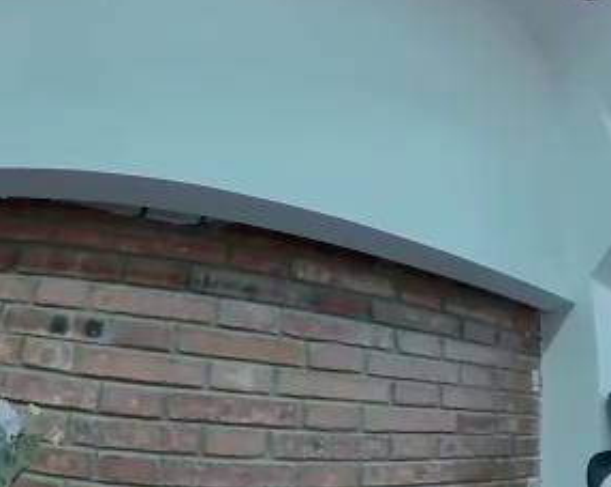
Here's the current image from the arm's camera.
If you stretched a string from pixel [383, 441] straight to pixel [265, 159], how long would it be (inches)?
22.6

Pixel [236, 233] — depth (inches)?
27.2

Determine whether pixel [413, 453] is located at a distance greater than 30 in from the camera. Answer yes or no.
no

